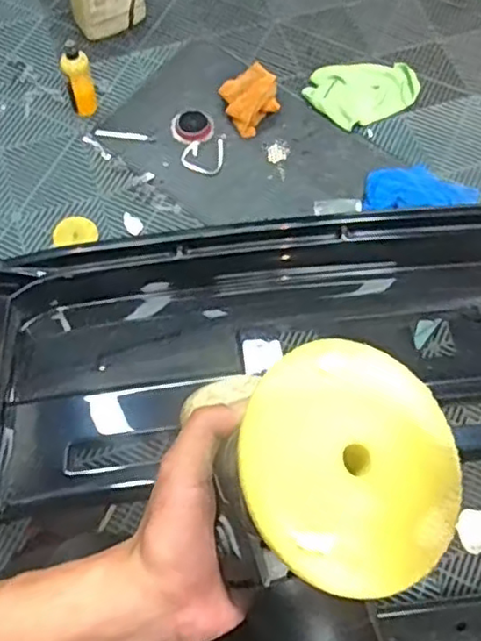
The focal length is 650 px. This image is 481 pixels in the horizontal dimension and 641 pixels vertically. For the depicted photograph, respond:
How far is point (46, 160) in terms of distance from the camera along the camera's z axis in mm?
1541

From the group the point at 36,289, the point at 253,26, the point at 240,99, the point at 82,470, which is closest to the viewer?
the point at 82,470

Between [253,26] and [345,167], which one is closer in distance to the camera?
[345,167]

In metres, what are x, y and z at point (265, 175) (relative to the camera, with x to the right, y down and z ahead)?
(0.059, -0.342, 1.534)

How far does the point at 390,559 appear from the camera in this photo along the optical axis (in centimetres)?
26.6

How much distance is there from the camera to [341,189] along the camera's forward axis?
1.546 metres

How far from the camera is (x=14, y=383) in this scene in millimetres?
897

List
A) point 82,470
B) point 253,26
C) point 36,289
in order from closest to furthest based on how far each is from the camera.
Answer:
point 82,470
point 36,289
point 253,26

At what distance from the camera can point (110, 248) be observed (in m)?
0.964

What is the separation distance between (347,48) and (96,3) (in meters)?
0.641

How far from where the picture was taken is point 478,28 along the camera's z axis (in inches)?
67.60

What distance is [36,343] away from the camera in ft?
3.108

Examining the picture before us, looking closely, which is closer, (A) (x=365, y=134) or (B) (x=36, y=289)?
(B) (x=36, y=289)

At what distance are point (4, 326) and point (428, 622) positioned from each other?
88.4cm

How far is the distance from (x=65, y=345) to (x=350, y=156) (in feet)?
3.003

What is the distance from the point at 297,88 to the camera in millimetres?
1625

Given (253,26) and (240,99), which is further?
(253,26)

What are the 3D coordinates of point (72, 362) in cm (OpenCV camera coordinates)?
(-25.0, 6.2, 96.5)

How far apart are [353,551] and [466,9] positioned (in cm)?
183.2

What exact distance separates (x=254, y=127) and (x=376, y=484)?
138.8cm

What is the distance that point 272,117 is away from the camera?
1.592m

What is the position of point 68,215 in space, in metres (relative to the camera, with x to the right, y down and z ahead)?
(-0.393, -0.240, 1.470)

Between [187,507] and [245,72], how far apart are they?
140.3 centimetres
